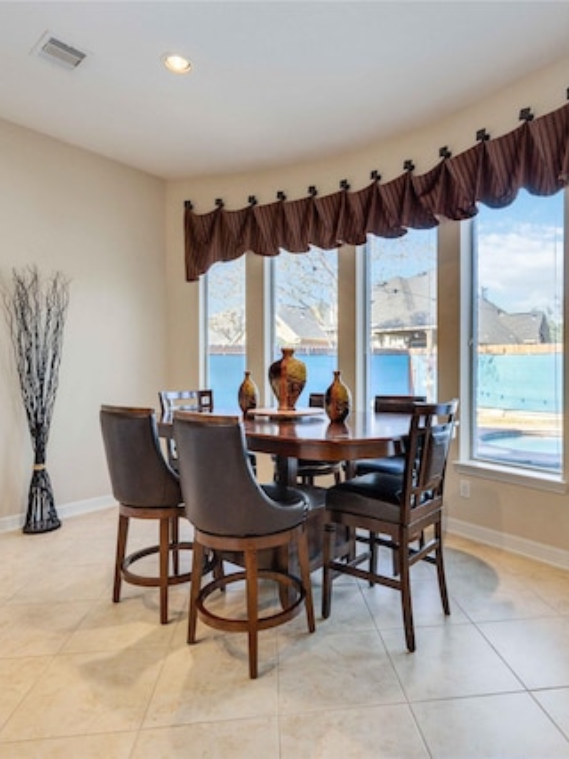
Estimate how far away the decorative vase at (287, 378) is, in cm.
267.2
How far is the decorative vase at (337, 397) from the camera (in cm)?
235.5
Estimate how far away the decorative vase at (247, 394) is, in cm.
280.9
